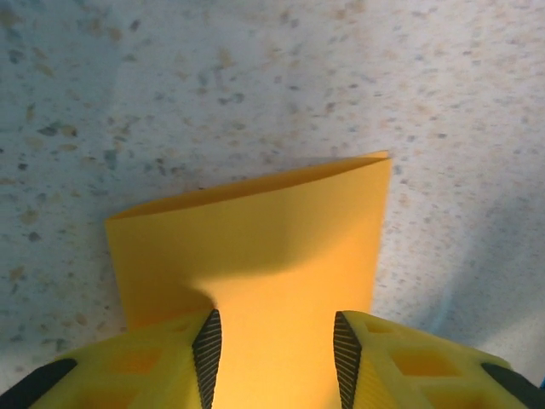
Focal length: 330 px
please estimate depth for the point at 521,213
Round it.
9 inches
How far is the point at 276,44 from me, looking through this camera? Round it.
3 inches
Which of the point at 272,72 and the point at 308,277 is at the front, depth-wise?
The point at 272,72
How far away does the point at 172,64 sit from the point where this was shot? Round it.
3 inches
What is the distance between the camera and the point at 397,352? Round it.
3 inches
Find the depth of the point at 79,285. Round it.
3 inches
